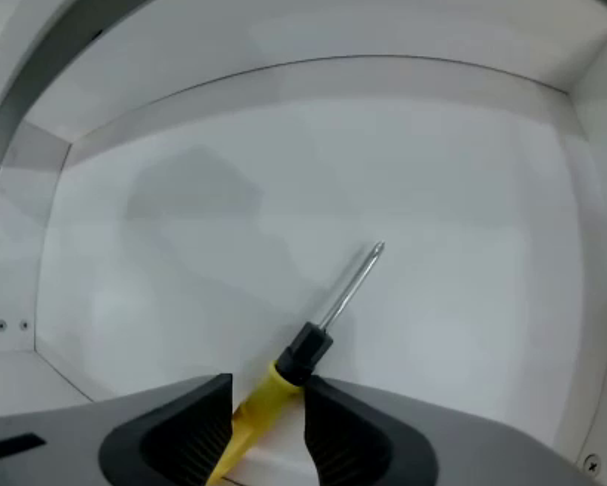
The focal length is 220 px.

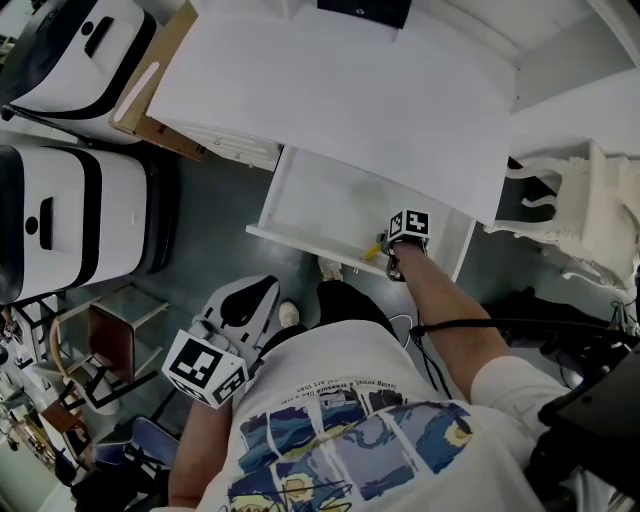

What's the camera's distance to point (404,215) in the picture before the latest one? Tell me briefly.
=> Looks like 106 mm.
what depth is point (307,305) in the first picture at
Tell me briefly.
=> About 106 mm from the camera.
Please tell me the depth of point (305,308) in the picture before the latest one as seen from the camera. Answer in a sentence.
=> That's 106 mm.
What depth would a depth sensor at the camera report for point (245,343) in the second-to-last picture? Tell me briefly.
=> 108 mm.
